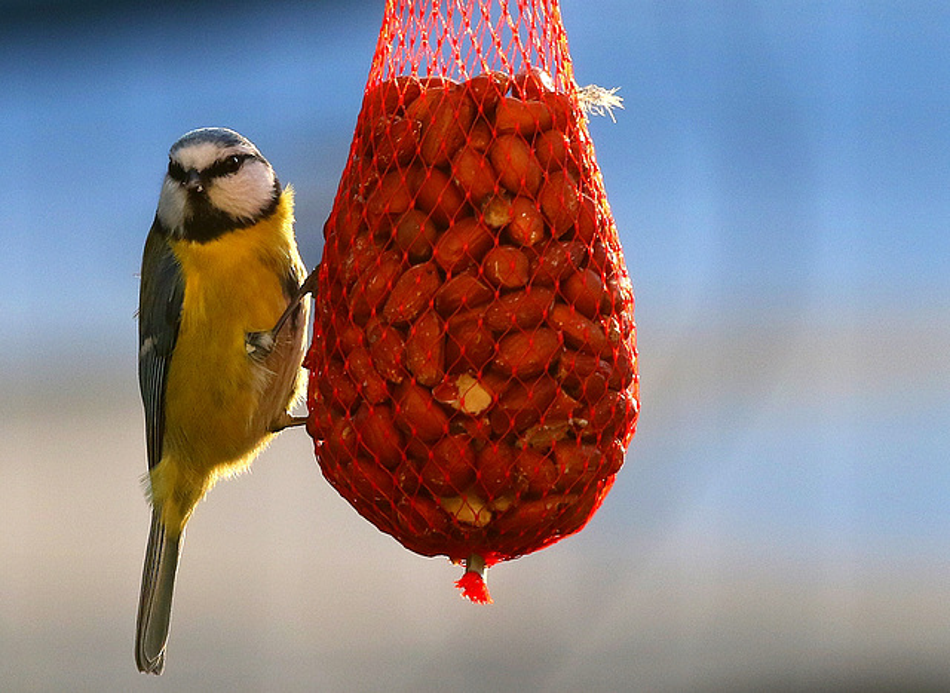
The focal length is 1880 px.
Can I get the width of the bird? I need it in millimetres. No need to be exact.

33 mm.

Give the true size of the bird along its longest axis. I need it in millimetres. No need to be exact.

110 mm.

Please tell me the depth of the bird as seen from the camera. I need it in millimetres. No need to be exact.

381 mm.

